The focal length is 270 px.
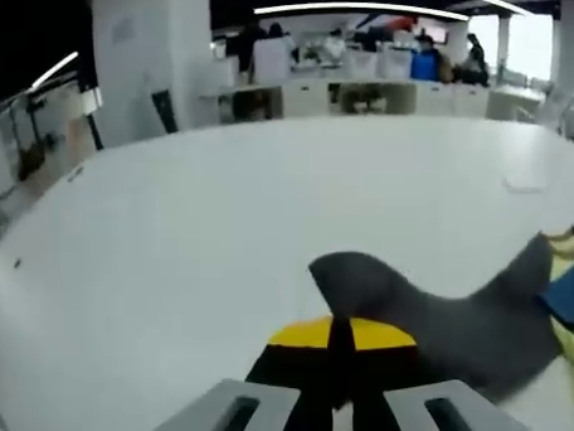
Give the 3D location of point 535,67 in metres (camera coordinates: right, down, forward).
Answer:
(5.294, -3.320, 3.226)

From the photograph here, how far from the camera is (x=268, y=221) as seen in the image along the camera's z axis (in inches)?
18.06

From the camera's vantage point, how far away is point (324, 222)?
43.5 cm

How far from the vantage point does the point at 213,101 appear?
280.6 cm

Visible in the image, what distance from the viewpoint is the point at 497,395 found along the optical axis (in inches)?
6.04

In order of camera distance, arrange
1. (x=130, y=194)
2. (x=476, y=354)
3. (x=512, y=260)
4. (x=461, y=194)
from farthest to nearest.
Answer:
(x=130, y=194) > (x=461, y=194) > (x=512, y=260) > (x=476, y=354)

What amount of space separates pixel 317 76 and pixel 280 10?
5.426 m

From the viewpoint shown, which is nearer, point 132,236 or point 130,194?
point 132,236

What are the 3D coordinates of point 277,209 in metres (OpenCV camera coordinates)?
(-0.017, -0.010, 0.483)

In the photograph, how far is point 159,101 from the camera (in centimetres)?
200.7

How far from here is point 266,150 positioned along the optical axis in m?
0.740

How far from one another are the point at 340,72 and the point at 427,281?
2485mm

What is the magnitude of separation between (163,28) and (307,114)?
64.20 inches

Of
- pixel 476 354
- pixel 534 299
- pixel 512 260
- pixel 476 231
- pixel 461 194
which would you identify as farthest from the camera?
pixel 461 194

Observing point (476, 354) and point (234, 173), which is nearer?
point (476, 354)

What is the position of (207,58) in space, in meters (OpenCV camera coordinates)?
(-0.994, -1.740, 2.584)

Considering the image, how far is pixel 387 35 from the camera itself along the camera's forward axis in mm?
4677

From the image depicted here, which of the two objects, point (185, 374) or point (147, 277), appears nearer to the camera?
point (185, 374)

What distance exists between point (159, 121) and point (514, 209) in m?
1.846

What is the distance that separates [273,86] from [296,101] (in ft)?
0.790

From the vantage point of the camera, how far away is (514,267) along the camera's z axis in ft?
0.891

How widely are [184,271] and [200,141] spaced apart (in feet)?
2.148

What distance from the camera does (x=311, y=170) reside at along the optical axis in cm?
60.0
